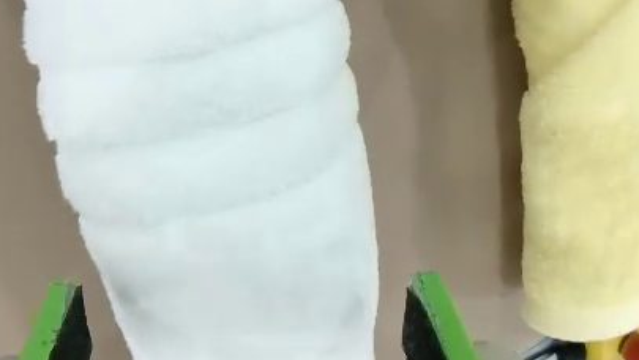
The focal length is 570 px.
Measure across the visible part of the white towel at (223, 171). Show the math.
True span ≈ 8.3 cm
Edge pixels: (64, 193), (366, 153)
Apparent span = √((366 − 64)² + (193 − 153)²) = 305 px
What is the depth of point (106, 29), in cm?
12.1
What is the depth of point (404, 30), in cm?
21.0
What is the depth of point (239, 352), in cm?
15.2
